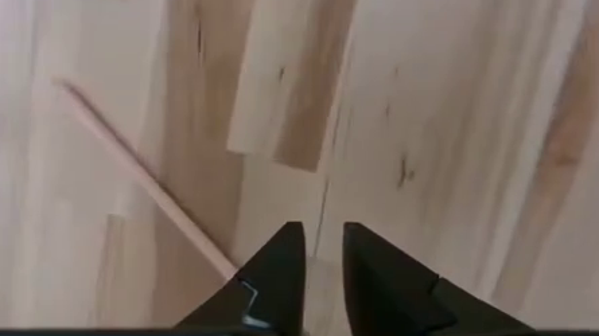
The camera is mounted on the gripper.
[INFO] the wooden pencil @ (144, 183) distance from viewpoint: 213 mm
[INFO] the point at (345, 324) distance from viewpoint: 203 mm
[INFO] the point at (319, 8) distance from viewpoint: 186 mm
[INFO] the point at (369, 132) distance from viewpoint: 189 mm
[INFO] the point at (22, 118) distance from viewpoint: 221 mm
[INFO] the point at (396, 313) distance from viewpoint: 68 mm
